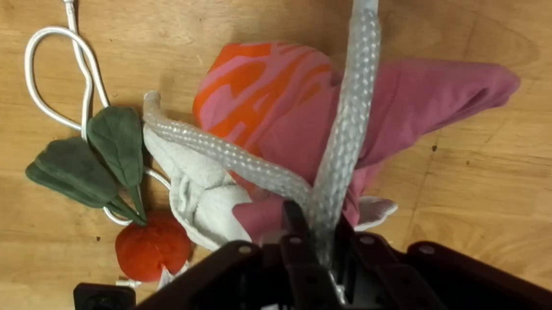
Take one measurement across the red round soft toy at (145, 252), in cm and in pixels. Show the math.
Physical size ≈ 7.3 cm
Endpoints: (121, 268), (184, 228)
Apparent size = √((184 − 121)² + (268 − 228)²) = 75 px
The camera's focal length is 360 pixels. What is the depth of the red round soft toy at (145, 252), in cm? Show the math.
Distance from the camera = focal length × physical size / apparent size = 360 × 7.3 / 75 = 35.0 cm
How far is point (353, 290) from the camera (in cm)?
12.9
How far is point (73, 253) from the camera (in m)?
0.44
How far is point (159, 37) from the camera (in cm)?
33.7
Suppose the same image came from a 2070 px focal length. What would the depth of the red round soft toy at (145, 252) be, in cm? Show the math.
Distance from the camera = focal length × physical size / apparent size = 2070 × 7.3 / 75 = 201.5 cm
